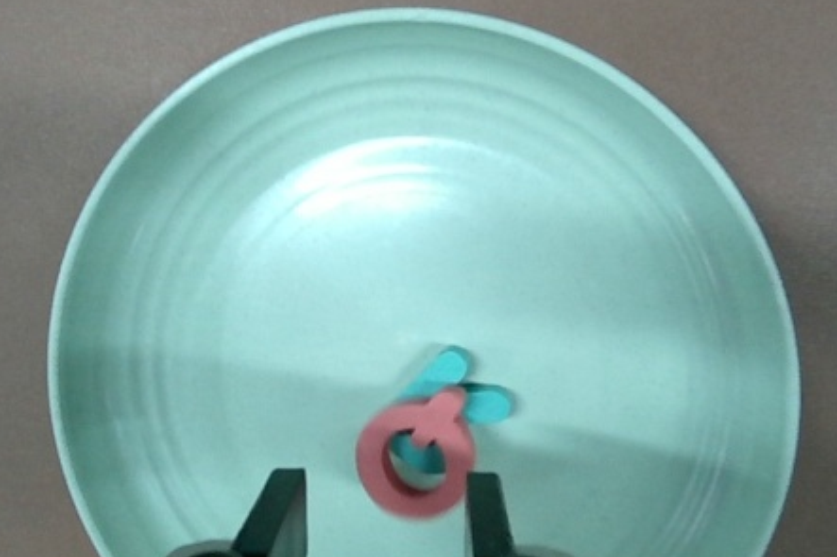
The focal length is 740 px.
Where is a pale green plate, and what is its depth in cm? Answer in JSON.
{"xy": [378, 187], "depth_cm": 20.9}
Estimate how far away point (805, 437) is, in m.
0.204
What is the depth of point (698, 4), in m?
0.197
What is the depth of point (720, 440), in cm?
19.2
